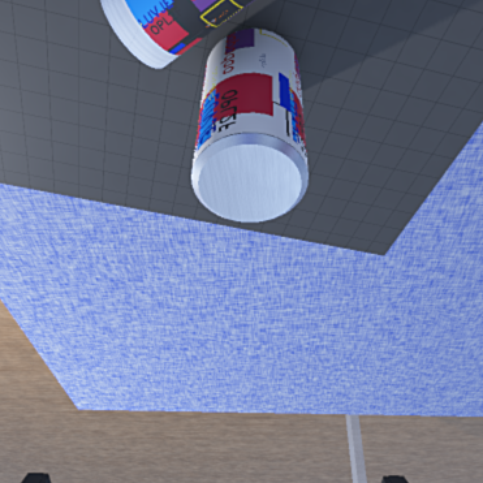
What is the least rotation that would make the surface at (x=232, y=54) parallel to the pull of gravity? 0°
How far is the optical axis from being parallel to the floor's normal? 48°
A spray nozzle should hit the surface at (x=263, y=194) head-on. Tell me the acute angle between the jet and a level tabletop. 90°
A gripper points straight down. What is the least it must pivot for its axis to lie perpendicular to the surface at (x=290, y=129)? 90°
